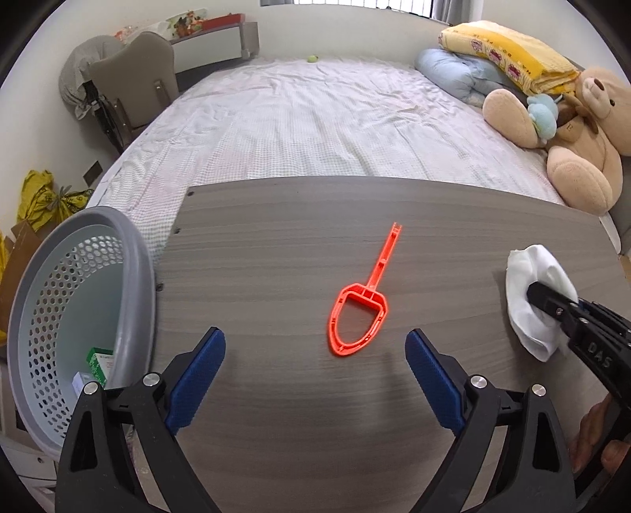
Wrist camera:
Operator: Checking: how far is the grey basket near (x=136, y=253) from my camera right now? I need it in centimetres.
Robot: Estimated at 15 cm.
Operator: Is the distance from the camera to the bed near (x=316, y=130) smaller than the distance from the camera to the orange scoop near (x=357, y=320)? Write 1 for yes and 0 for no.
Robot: 0
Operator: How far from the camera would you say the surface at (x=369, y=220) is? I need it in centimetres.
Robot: Close to 20 cm.
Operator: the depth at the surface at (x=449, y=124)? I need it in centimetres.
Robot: It's 55 cm away.
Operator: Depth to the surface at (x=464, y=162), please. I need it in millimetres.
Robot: About 430 mm from the camera.
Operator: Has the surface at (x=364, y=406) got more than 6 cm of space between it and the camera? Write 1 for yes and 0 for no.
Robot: 1
